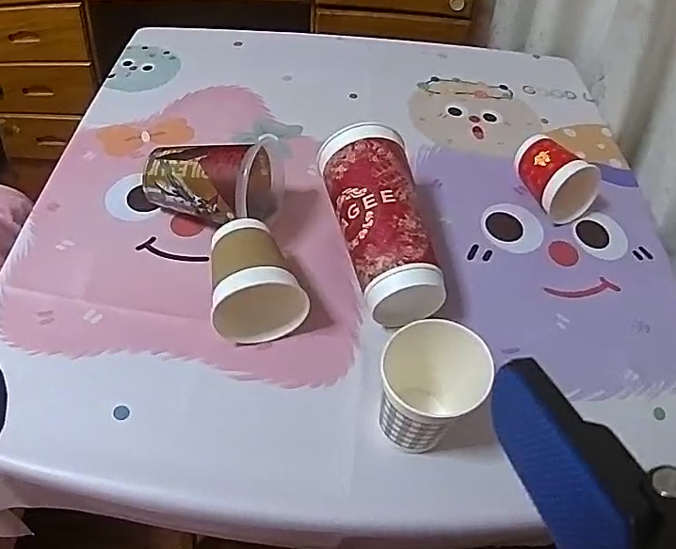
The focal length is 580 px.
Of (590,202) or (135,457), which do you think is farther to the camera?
(590,202)

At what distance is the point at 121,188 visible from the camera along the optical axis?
1.961 feet

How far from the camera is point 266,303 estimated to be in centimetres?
46.7

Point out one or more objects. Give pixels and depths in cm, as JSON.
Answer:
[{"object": "white checked paper cup", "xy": [430, 385], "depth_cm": 42.3}, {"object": "dark label", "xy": [210, 180], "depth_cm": 51.7}, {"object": "table", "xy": [266, 437], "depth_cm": 43.9}, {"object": "small tan cup", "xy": [252, 282], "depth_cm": 44.4}, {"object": "small red cup", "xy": [555, 175], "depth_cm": 57.9}, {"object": "tall red cup", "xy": [378, 222], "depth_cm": 49.3}]

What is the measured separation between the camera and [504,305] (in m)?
0.540

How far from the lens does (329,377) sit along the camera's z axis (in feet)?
1.569

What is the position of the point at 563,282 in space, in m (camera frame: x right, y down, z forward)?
(0.232, 0.014, 0.563)

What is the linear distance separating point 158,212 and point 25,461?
295 millimetres

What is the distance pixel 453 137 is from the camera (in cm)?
70.3

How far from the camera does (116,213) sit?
0.574 meters

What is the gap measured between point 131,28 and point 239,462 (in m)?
1.188

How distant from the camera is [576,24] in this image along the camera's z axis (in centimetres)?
83.3

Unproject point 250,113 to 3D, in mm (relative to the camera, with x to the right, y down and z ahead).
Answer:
(-109, -203, 703)

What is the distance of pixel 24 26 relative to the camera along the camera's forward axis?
1.187 meters

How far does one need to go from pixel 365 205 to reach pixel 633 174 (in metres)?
0.419

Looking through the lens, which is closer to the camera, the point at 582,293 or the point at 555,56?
the point at 582,293

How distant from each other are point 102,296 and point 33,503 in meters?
0.206

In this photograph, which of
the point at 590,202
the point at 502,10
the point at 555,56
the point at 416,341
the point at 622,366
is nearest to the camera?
the point at 416,341
